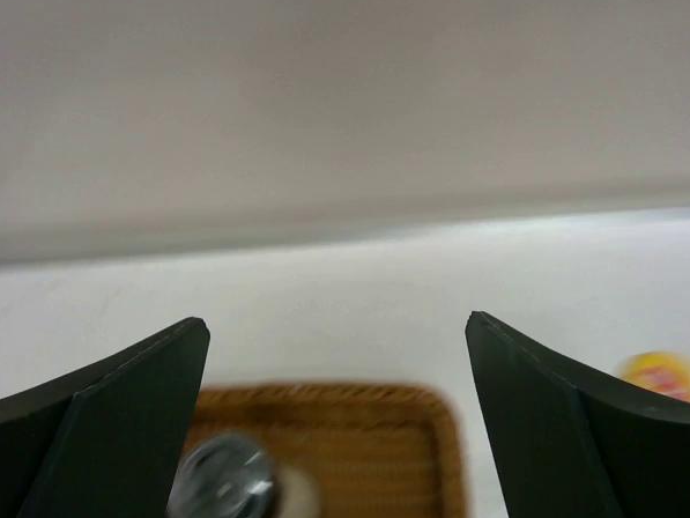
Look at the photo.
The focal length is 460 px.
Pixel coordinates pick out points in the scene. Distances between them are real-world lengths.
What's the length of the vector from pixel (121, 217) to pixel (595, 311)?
About 56.2 centimetres
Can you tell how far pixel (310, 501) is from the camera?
About 31.4 centimetres
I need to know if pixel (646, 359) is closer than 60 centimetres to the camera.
Yes
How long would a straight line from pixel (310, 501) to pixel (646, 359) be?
About 30.0 centimetres
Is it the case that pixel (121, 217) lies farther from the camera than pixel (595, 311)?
Yes
